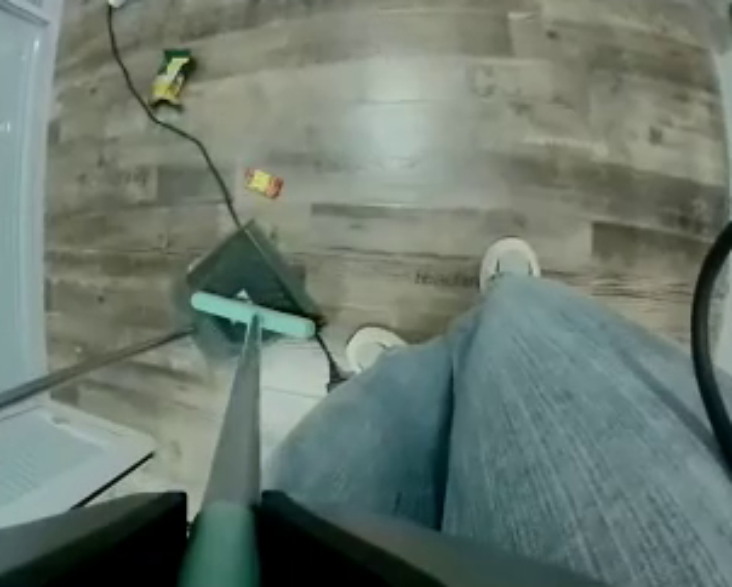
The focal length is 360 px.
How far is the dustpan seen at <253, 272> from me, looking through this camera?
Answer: roughly 82.4 centimeters
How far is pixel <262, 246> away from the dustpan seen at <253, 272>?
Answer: roughly 6.6 centimeters
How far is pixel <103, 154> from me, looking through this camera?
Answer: roughly 85.2 centimeters
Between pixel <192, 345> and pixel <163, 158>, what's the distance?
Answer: roughly 50.4 centimeters
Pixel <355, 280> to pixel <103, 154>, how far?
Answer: roughly 80.9 centimeters
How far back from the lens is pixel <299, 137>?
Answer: roughly 80.0 centimeters
